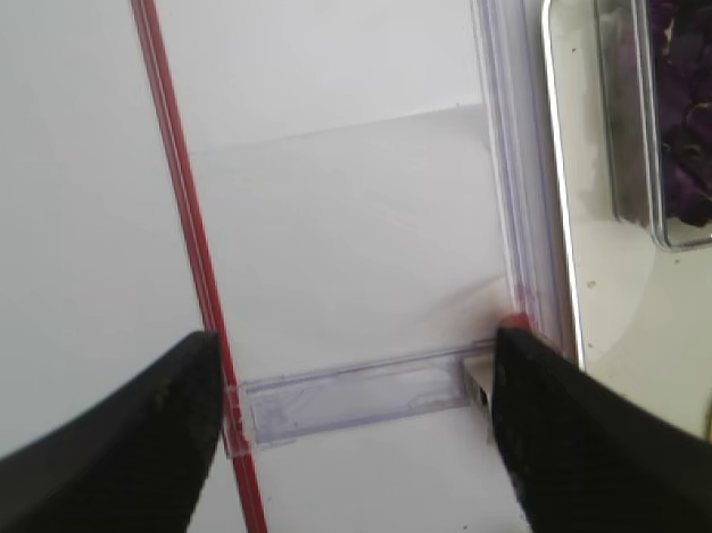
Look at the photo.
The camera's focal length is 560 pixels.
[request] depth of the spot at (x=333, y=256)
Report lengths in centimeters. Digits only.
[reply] 29.4
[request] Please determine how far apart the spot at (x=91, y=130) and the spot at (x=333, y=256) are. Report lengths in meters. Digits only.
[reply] 0.136
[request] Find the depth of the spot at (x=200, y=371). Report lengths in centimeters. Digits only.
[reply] 10.4
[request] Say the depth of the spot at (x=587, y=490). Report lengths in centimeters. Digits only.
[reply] 7.8
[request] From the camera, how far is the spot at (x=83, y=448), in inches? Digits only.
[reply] 2.9
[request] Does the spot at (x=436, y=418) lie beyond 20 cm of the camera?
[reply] yes
